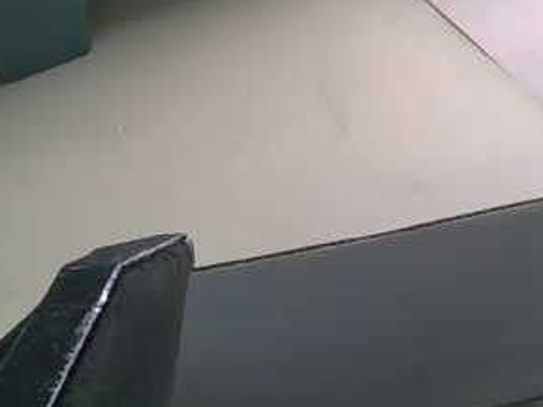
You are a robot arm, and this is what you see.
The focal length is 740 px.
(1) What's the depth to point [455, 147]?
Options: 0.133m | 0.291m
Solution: 0.291m
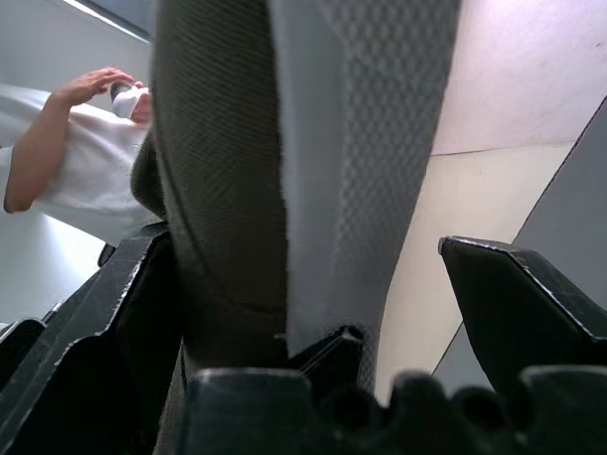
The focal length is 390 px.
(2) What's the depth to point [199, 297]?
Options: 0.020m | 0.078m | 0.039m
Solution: 0.078m
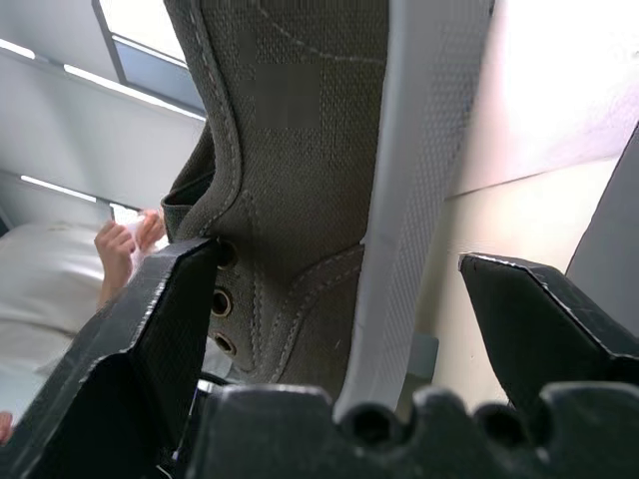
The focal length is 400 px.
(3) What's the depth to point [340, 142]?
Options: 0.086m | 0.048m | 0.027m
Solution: 0.086m
